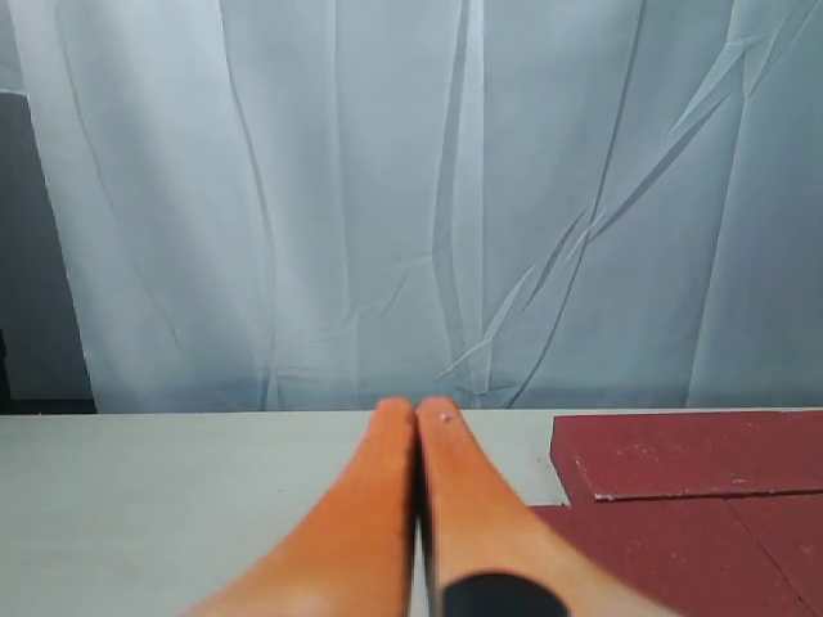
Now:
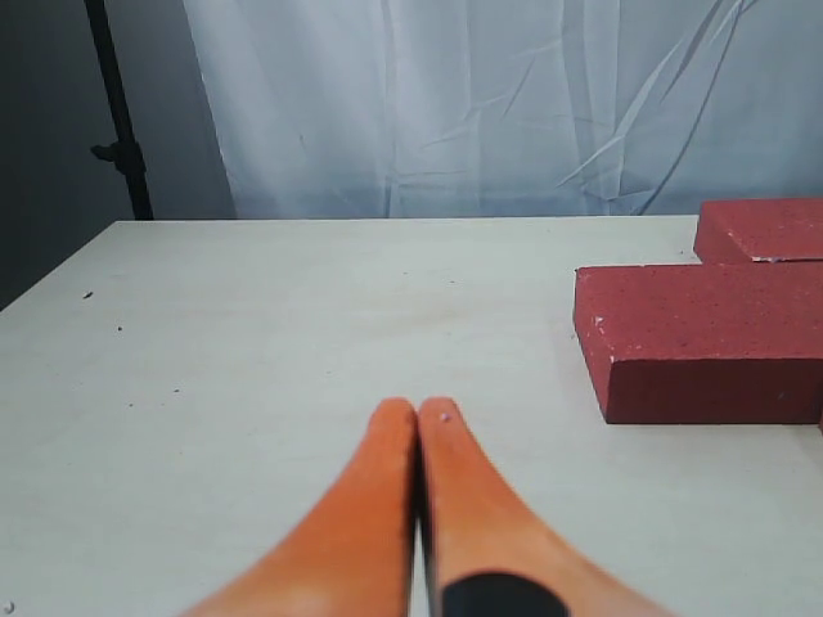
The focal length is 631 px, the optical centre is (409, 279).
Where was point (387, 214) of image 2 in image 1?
[264, 407]
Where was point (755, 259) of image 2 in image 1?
[597, 496]
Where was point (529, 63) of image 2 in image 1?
[403, 275]
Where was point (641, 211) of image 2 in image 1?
[509, 405]
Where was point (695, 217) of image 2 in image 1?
[555, 417]
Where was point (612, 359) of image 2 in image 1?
out of view
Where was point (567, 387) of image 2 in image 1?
out of view
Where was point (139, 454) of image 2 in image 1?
out of view
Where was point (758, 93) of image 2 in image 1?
[603, 308]
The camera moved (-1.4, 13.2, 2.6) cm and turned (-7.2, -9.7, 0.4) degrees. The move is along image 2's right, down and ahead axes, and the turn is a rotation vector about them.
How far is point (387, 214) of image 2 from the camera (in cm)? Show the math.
Match in image 1: (264, 407)
Lens distortion: small
With the camera's turn undone = (264, 407) rotated by (7.2, 9.7, -0.4) degrees = (375, 324)
Shift in y = 324 − 214 = 110 px
Pixels from centre = 324 − 279 = 45 px
Depth = (focal length × move down − pixels from centre × move ahead) ÷ shift = (631 × 13.2 − 45 × 2.6) ÷ 110 = (8329.2 − 117) ÷ 110 = 8212.2 ÷ 110 = 74.7 cm
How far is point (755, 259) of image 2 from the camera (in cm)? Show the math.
Match in image 1: (597, 496)
Lens distortion: small
With the camera's turn undone = (597, 496) rotated by (7.2, 9.7, -0.4) degrees = (713, 420)
Shift in y = 420 − 259 = 161 px
Pixels from centre = 420 − 279 = 141 px
Depth = (focal length × move down − pixels from centre × move ahead) ÷ shift = (631 × 13.2 − 141 × 2.6) ÷ 161 = (8329.2 − 366.6) ÷ 161 = 7962.6 ÷ 161 = 49.5 cm
